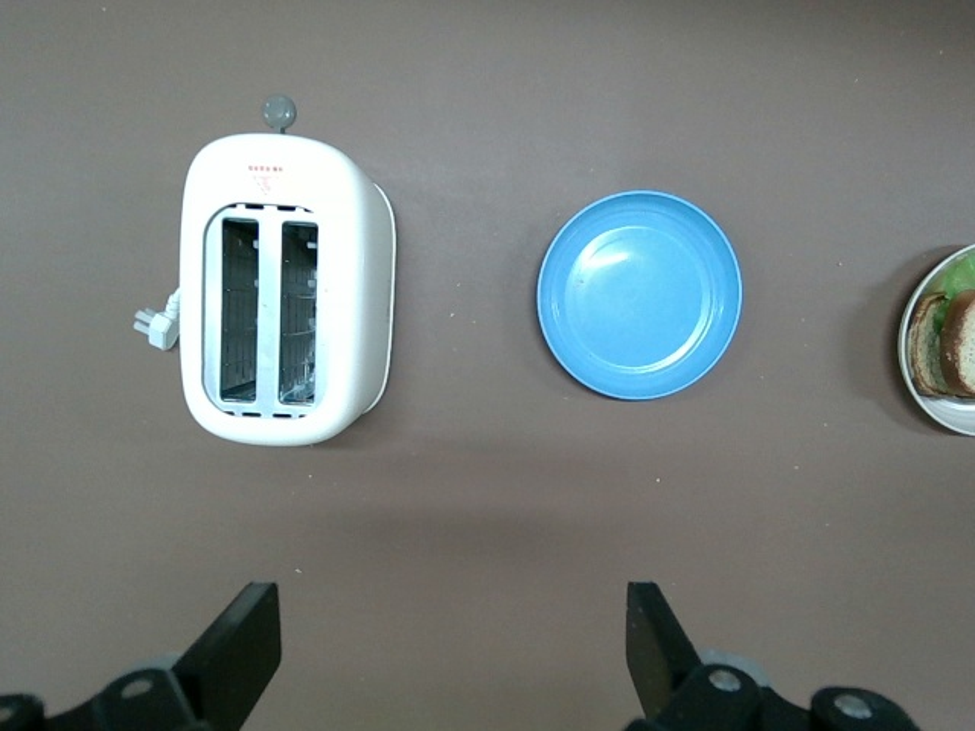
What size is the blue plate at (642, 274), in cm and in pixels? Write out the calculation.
True size ≈ 19.9 cm
Edge pixels: (639, 191), (639, 399)
Apparent size = 399 - 191 = 208 px
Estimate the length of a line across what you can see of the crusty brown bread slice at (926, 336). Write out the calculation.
True size ≈ 9.9 cm
Edge pixels: (924, 298), (930, 395)
Apparent size = sqrt((930 - 924)^2 + (395 - 298)^2) = 97 px
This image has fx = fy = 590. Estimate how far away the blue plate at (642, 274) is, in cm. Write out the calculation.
Distance from the camera = focal length * true size / apparent size = 590 * 19.9 / 208 = 56.4 cm
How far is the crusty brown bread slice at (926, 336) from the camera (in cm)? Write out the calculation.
Distance from the camera = focal length * true size / apparent size = 590 * 9.9 / 97 = 60.2 cm
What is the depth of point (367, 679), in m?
0.617
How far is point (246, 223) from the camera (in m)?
0.418
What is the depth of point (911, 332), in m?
0.581
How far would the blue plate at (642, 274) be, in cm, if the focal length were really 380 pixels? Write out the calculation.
Distance from the camera = focal length * true size / apparent size = 380 * 19.9 / 208 = 36.4 cm
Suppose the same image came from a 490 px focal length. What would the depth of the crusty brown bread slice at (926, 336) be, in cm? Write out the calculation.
Distance from the camera = focal length * true size / apparent size = 490 * 9.9 / 97 = 50.0 cm
